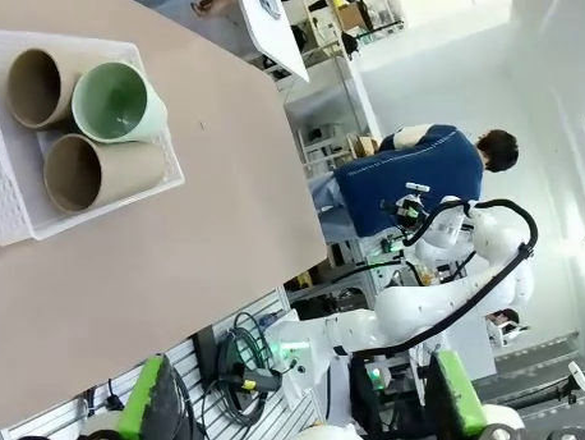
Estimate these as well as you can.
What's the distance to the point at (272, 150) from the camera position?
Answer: Approx. 1.19 metres
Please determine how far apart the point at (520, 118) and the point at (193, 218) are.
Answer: Approx. 5.18 metres
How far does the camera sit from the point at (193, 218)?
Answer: Approx. 0.76 metres
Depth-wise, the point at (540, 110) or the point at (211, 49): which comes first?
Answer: The point at (211, 49)
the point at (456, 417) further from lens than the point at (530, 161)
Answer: No
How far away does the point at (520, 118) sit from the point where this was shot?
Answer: Approx. 4.92 metres
